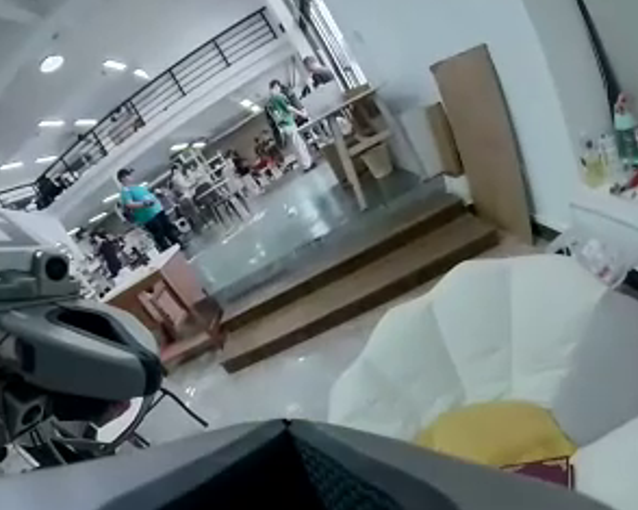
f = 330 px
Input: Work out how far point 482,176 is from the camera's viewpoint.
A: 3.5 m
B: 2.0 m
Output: B
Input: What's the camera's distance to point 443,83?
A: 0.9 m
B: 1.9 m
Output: B
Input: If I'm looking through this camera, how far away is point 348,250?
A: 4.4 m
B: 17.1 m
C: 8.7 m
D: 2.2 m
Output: D
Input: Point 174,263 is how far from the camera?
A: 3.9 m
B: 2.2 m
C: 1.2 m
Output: B
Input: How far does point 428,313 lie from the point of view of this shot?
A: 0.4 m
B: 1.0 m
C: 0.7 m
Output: B
